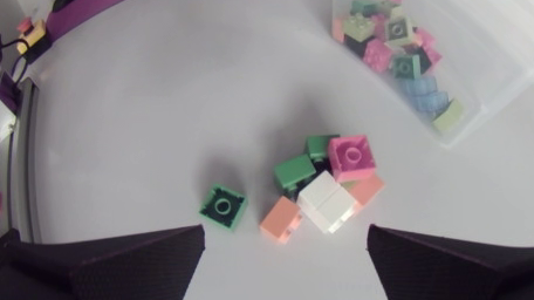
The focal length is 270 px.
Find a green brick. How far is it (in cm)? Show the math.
Pixel: (223, 208)
Edge pixels: (215, 223), (231, 191)
Span in the image = sqrt((231 - 215)^2 + (223 - 191)^2) = 36 px
Actual span ≈ 3.1 cm
Distance from the camera = focal length * actual span / span in the image = 270 * 3.1 / 36 = 23.2 cm
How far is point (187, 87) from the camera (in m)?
0.299
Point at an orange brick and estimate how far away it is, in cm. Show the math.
Pixel: (282, 219)
Edge pixels: (270, 236), (294, 204)
Span in the image = sqrt((294 - 270)^2 + (236 - 204)^2) = 40 px
Actual span ≈ 3.2 cm
Distance from the camera = focal length * actual span / span in the image = 270 * 3.2 / 40 = 21.6 cm
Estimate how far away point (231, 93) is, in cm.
29.7
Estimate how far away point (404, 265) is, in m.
0.073
